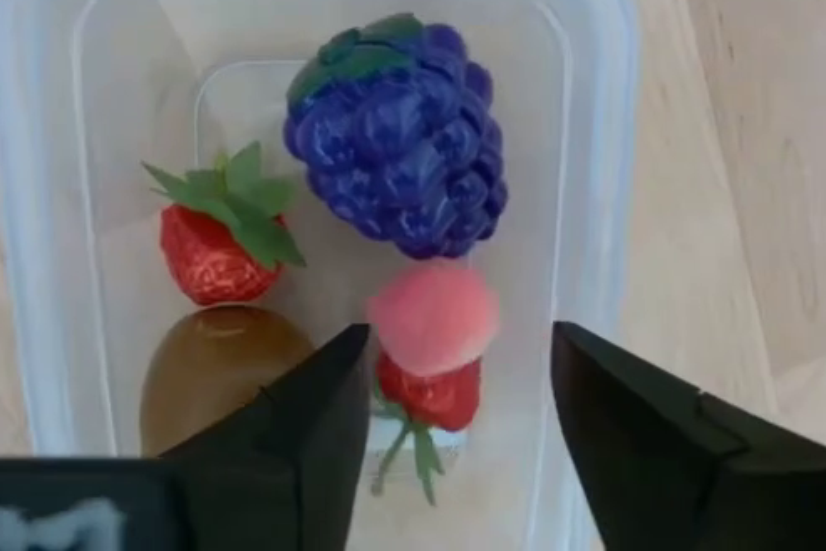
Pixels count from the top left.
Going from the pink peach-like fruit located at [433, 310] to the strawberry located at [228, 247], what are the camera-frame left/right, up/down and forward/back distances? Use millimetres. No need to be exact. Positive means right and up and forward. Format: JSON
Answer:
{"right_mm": -49, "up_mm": 15, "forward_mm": 6}
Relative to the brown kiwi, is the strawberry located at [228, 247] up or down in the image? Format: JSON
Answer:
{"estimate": "up"}
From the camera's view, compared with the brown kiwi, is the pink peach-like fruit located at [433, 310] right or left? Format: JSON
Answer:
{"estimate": "right"}
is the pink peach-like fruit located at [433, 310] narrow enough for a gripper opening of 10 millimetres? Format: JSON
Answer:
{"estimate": false}
